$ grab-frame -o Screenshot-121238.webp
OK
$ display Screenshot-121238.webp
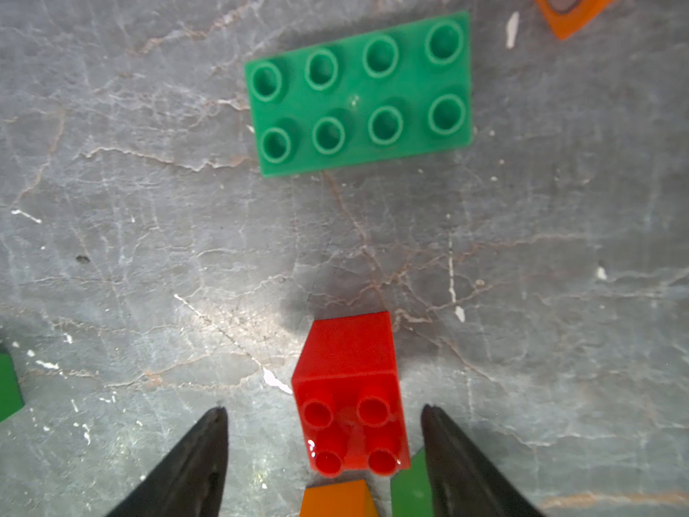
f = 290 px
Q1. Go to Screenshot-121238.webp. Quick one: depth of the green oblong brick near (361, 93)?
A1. I'd estimate 8.4 centimeters.

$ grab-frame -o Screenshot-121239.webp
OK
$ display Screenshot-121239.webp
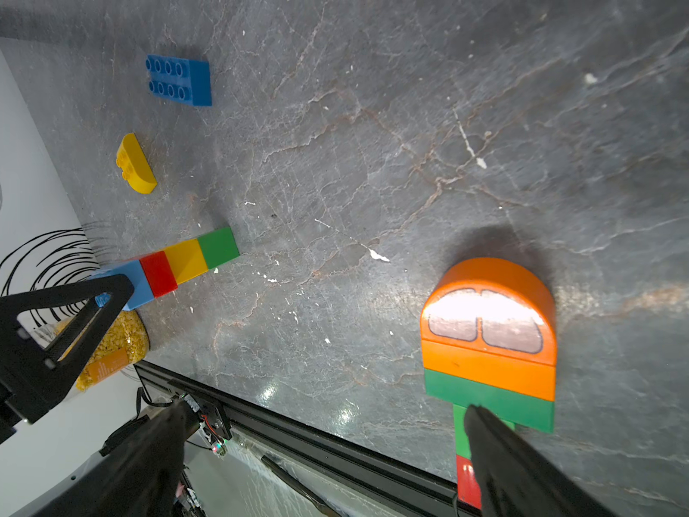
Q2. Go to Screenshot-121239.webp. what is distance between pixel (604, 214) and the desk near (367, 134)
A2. I'd say 12.6 centimeters.

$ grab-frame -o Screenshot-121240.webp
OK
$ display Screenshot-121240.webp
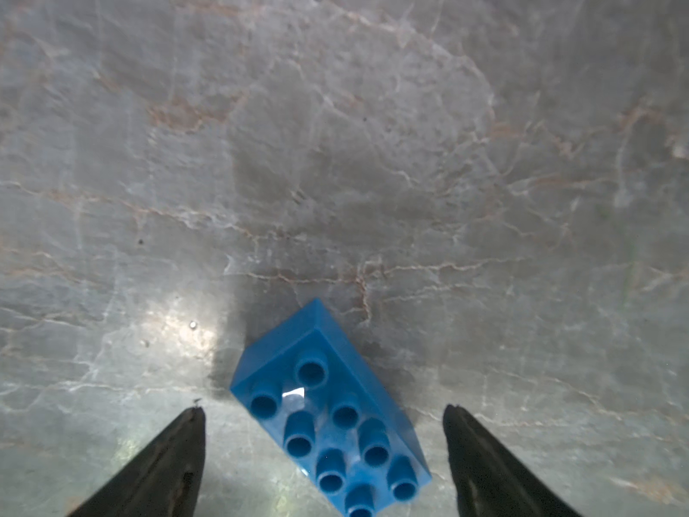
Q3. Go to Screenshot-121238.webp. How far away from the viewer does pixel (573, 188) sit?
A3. Pixel (573, 188) sits about 10.3 centimeters away.

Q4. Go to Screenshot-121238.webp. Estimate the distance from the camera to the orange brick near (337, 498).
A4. Around 13.5 centimeters.

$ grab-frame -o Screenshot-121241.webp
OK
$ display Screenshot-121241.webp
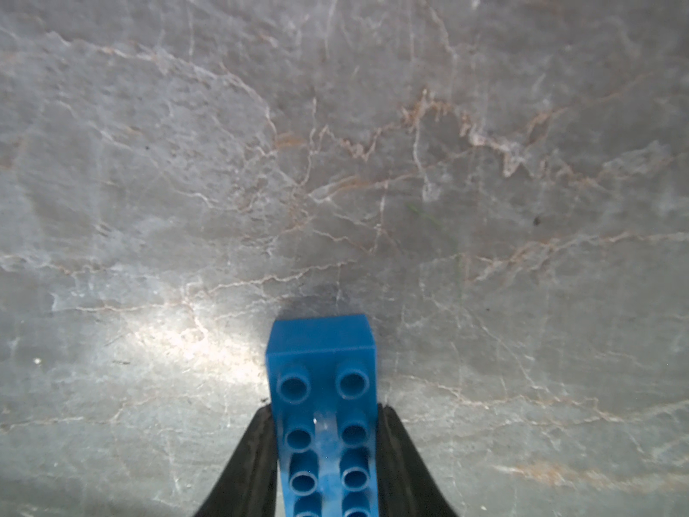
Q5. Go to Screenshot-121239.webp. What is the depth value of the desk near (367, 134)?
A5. That's 18.6 centimeters.

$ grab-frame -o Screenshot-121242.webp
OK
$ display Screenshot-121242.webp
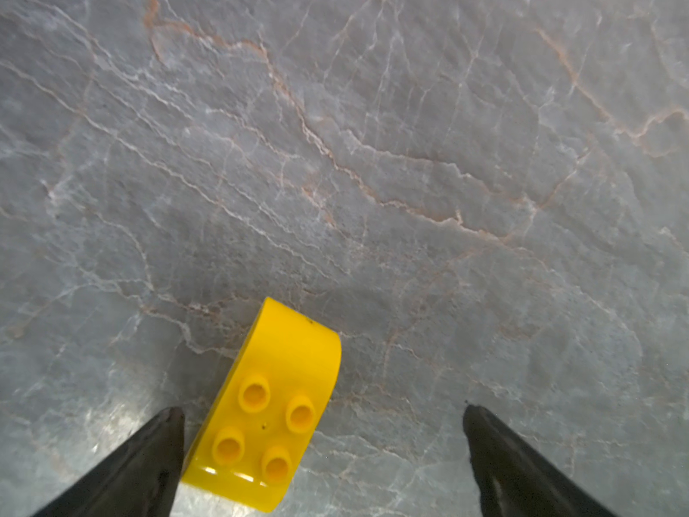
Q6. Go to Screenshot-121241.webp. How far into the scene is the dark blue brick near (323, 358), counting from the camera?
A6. Approximately 8.3 centimeters.

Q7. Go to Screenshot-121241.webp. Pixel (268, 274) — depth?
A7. It's about 9.3 centimeters away.

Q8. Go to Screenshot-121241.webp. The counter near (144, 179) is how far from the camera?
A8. The counter near (144, 179) sits about 8.1 centimeters away.

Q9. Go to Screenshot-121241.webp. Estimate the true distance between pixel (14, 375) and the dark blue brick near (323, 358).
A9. Looks like 11.0 centimeters.

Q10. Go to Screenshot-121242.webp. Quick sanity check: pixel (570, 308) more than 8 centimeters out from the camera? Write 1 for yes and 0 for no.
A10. 1

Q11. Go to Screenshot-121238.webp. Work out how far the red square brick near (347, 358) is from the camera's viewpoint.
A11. It's 9.4 centimeters away.

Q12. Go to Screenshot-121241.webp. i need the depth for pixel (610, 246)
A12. Maybe 10.2 centimeters.

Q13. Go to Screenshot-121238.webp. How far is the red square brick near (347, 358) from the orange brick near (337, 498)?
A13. Estimated: 8.4 centimeters.

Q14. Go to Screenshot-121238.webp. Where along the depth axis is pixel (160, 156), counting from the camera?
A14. 11.2 centimeters, roughly.

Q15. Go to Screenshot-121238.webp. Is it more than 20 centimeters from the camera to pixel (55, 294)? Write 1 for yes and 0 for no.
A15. 0

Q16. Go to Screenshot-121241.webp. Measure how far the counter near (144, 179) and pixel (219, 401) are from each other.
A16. About 7.6 centimeters.

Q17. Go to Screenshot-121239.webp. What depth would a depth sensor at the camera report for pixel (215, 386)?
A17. About 45.9 centimeters from the camera.

